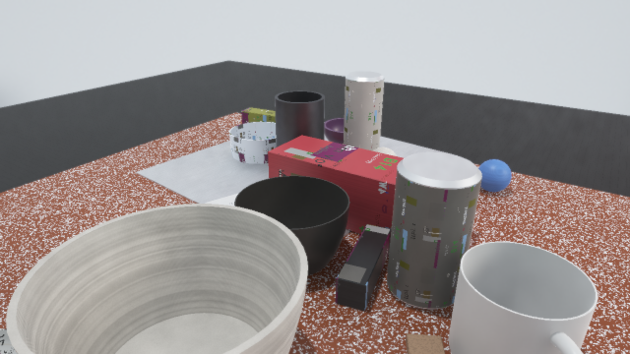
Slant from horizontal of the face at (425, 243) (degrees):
90
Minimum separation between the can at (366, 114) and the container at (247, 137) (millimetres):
90
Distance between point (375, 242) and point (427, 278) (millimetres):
73
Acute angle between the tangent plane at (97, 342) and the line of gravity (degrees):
18
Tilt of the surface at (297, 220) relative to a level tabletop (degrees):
66
